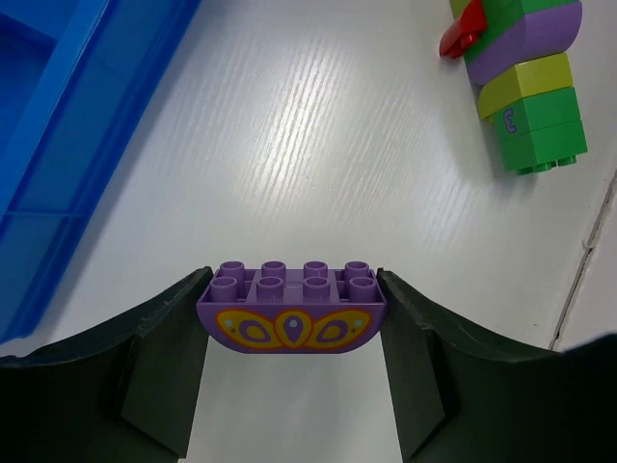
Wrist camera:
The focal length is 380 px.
Question: Which way should a virtual pan shift the view, right or left, so that the green brick at 541,111 drifts toward the centre?
Answer: right

Question: If the aim is to nudge the purple brick at 315,309 so it ends up further from the green brick at 541,111, should the gripper contact the purple brick at 315,309 on its left or right side from the camera's perspective?
Answer: right

Question: If the purple brick at 315,309 gets picked up only if it is not farther from the camera than the green brick at 541,111, does the purple brick at 315,309 get picked up?
Answer: yes

Question: To get the purple brick at 315,309 sharp after focusing on the green brick at 541,111, would the focus have to move closer in?
Answer: yes

